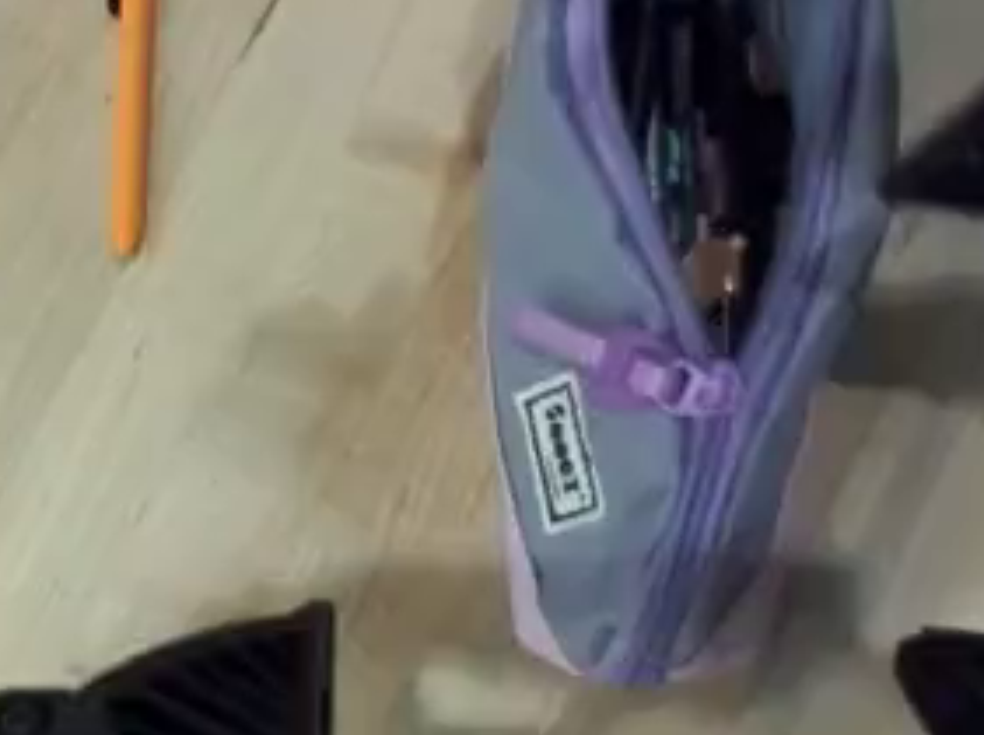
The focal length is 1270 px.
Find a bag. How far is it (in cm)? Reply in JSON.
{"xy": [649, 397], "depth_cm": 29.9}
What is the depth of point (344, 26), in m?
0.41
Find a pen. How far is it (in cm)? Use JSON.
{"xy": [127, 232], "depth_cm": 40.9}
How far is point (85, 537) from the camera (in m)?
0.40
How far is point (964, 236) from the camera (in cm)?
38.1
